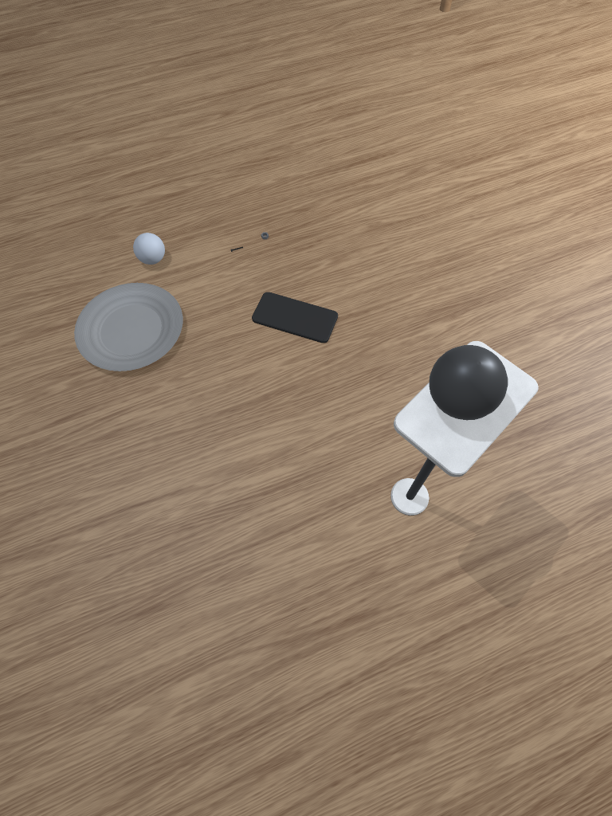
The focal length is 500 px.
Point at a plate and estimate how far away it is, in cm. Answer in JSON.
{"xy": [128, 327], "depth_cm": 89.4}
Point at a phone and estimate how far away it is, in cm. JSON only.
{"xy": [295, 317], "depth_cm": 89.5}
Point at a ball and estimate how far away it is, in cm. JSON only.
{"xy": [149, 249], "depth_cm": 91.8}
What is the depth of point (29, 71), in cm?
124.4
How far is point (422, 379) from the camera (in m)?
0.847
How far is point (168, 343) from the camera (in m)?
0.866
